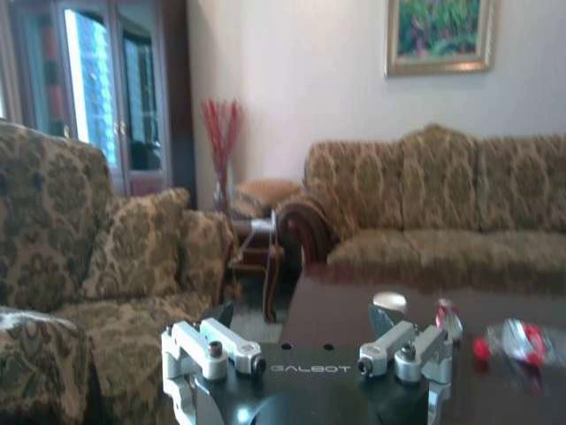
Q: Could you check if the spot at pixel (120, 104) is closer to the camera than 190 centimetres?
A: nope
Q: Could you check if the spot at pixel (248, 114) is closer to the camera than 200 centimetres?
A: nope
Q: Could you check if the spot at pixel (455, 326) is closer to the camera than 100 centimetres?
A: yep
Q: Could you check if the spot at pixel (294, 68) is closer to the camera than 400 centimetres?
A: yep
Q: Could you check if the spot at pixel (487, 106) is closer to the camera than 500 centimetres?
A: yep
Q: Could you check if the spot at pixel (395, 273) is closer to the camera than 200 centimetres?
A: yep
